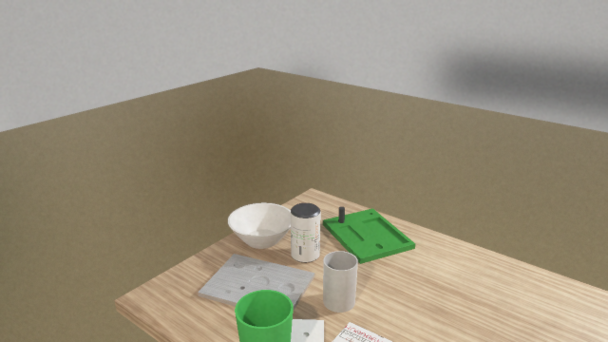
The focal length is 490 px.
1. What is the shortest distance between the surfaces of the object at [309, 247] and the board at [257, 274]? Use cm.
3
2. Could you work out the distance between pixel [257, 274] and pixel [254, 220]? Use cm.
20
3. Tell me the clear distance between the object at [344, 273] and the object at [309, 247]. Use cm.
11
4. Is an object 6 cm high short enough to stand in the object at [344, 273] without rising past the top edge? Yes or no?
yes
